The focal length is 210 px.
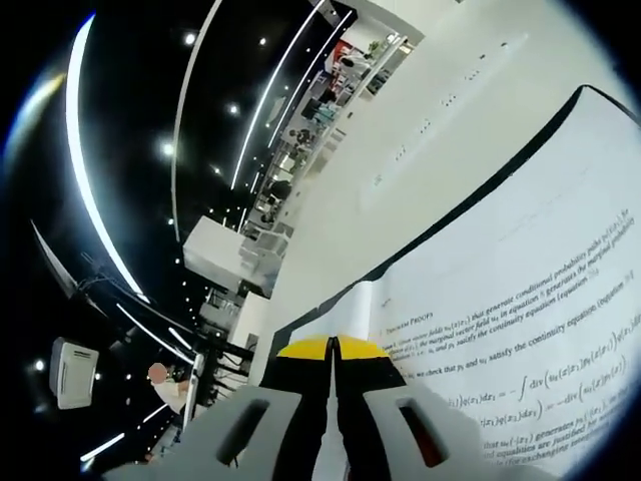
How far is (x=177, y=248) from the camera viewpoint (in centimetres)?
381.8

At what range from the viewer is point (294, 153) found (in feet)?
15.61

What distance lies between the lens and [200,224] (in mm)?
4221

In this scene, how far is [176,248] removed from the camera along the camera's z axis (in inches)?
149.05

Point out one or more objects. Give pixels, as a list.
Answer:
- printed sheet [521, 332]

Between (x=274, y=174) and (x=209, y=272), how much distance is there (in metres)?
2.70

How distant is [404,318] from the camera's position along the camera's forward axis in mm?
92

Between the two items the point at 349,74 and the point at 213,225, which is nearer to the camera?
the point at 349,74

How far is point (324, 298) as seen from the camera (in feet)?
0.74

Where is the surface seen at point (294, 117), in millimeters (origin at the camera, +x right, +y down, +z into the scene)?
(-830, -3155, 4526)

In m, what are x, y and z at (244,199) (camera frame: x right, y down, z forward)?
(-2.040, -1.104, 4.810)

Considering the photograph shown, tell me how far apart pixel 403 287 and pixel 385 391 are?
5.7 centimetres

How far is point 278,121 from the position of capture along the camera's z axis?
4.56 metres

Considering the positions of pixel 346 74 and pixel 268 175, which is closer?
pixel 346 74

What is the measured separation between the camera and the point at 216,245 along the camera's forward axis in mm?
4091

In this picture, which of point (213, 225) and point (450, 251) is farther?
point (213, 225)

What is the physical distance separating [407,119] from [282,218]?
8.979 ft

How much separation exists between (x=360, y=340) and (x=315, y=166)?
2.75 meters
